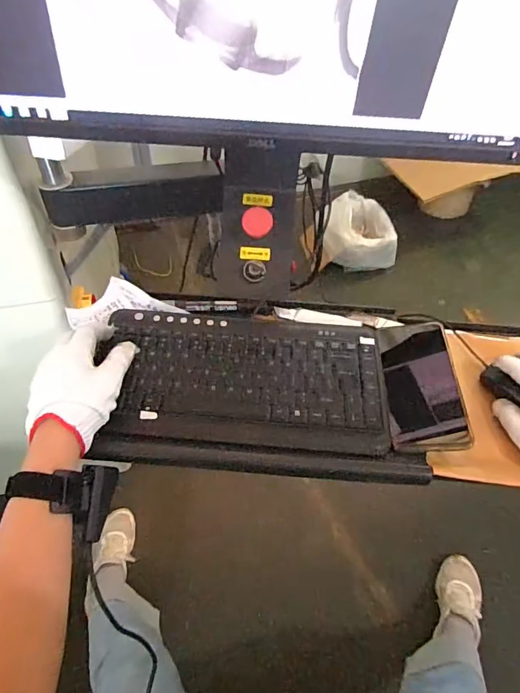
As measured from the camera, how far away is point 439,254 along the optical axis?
6.884 feet

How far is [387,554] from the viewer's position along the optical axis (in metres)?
1.17

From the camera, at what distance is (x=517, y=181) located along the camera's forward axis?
2.02m

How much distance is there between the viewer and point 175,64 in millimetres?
424

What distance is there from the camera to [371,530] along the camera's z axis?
1200 mm

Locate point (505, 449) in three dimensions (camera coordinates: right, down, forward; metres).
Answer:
(0.256, 0.109, 0.478)

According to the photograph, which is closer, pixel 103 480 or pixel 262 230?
pixel 103 480

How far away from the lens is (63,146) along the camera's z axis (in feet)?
1.78

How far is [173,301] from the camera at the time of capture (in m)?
0.56

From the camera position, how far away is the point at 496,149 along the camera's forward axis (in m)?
0.48

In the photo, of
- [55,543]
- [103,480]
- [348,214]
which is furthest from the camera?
[348,214]

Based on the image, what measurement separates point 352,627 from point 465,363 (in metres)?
0.91

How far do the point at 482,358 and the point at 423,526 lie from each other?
78.0 cm

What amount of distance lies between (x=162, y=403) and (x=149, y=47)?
0.33 metres

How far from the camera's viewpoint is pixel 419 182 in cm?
187.4

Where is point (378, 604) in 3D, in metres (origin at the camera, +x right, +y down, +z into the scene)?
(0.300, 0.662, 1.136)

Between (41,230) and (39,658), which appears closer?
(39,658)

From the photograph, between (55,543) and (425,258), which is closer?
(55,543)

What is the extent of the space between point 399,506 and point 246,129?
3.441ft

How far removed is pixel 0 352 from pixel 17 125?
0.83 metres

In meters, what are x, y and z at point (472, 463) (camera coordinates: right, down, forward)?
(0.212, 0.119, 0.457)

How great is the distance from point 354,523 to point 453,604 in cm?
28.7

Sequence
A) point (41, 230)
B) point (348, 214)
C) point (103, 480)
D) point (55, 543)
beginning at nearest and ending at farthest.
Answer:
1. point (55, 543)
2. point (103, 480)
3. point (41, 230)
4. point (348, 214)
